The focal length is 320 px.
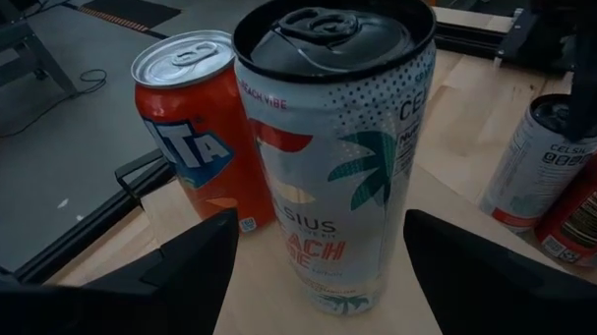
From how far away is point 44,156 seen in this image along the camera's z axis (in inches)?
74.68

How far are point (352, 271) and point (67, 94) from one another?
9.443 feet

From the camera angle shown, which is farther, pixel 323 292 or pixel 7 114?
pixel 7 114

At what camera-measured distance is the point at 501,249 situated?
7.5 centimetres

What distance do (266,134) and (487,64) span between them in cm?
63.8

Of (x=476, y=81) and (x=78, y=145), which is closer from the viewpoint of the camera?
(x=476, y=81)

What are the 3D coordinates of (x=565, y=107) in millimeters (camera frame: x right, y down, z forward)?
(222, -50, 266)

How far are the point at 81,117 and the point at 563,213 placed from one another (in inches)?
100.39

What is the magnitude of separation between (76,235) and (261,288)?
341 mm

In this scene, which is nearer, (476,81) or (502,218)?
(502,218)

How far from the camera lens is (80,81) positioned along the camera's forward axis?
8.097 feet

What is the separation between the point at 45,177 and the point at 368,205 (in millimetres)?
2214

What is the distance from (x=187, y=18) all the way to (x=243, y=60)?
11.250 ft

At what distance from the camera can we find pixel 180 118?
0.147 meters

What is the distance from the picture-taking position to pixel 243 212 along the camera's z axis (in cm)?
20.3

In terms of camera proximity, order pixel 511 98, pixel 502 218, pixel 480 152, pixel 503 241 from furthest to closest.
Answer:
pixel 511 98 → pixel 480 152 → pixel 502 218 → pixel 503 241

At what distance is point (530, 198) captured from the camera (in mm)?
297

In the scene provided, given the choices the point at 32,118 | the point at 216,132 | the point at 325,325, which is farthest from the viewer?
the point at 32,118

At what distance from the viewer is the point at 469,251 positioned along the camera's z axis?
75 mm

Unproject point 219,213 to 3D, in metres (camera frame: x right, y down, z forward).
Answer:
(-0.025, 0.015, 0.101)

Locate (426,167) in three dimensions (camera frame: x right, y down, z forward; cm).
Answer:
(17.6, 0.0, 44.1)

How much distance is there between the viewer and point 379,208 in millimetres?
113

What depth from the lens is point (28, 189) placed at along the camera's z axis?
5.672 ft
